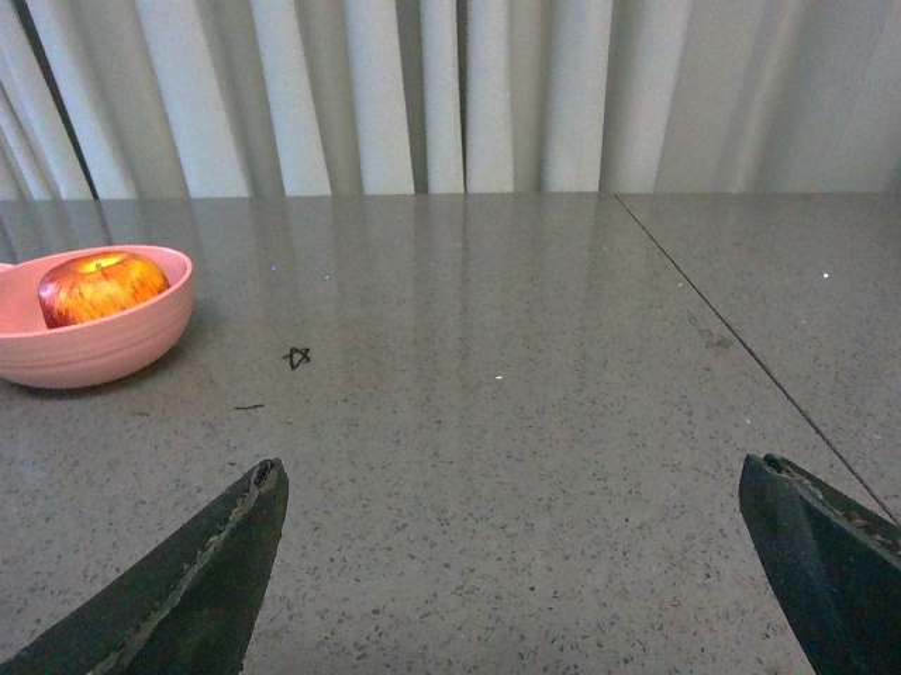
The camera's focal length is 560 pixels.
Is the apple left or right of the robot hand?
A: left B: right

A: left

Is the bowl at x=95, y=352 left or right of the robot hand?
A: left B: right

A: left

Please report the distance between the lens and the bowl.
A: 143 millimetres B: 307 millimetres

B: 307 millimetres

How far ahead of the fingertips is the apple, measured along the gripper's pointing direction?
A: 228 millimetres B: 151 millimetres C: 519 millimetres D: 344 millimetres

A: 228 millimetres

